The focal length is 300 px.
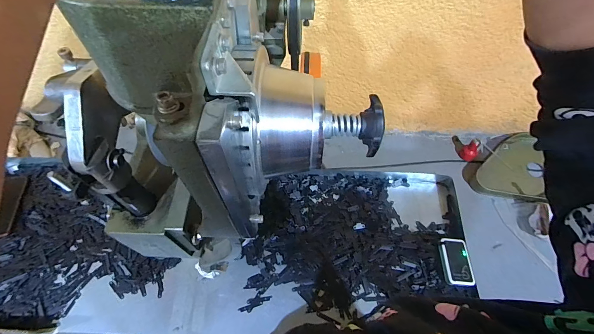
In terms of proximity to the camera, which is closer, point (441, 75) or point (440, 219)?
point (440, 219)

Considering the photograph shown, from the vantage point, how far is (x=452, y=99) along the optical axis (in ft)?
5.40

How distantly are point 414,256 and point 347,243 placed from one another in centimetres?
15.5

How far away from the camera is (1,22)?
3.17 inches

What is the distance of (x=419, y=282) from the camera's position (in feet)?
2.18

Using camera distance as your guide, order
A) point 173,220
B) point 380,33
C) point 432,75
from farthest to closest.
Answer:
1. point 432,75
2. point 380,33
3. point 173,220

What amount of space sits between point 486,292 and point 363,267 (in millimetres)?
1303

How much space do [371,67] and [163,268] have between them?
49.38 inches

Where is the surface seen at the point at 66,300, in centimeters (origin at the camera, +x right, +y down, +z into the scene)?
(-50.3, 29.1, 65.4)

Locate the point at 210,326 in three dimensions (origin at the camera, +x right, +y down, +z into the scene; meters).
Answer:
(-0.181, 0.334, 0.629)

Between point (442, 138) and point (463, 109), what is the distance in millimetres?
221

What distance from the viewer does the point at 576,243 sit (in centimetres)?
20.0

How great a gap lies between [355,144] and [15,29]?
1.75m

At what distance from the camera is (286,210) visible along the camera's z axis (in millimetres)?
742

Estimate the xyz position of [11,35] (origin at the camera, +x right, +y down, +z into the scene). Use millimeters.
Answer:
(-82, -38, 86)

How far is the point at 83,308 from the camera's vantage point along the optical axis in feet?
2.12

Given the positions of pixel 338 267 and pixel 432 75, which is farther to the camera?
pixel 432 75

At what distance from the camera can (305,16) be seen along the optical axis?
22.29 inches

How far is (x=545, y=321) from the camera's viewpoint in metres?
0.21

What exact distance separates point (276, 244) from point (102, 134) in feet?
1.53

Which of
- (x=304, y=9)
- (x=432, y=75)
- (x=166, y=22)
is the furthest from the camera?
(x=432, y=75)

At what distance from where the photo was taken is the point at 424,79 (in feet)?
5.04

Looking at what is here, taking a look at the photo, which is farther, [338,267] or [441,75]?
[441,75]
